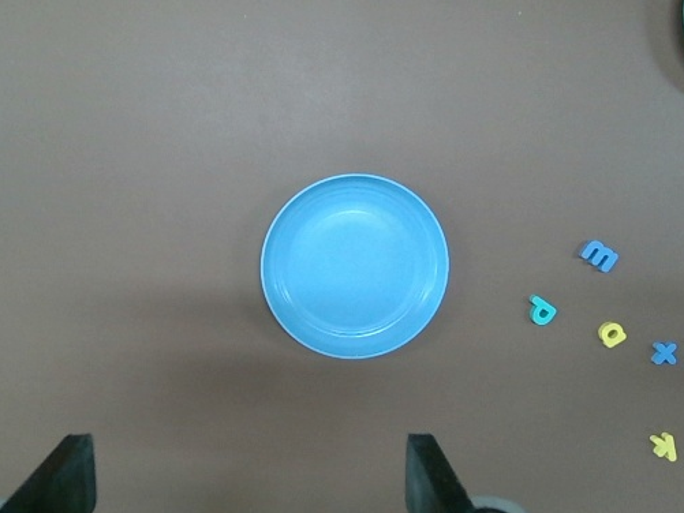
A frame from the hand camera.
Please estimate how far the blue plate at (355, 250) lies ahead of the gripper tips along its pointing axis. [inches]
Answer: around 16.2 inches
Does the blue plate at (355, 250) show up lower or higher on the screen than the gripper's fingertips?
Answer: higher
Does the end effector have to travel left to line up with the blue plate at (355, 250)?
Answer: no
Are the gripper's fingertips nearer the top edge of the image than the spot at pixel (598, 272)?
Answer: no
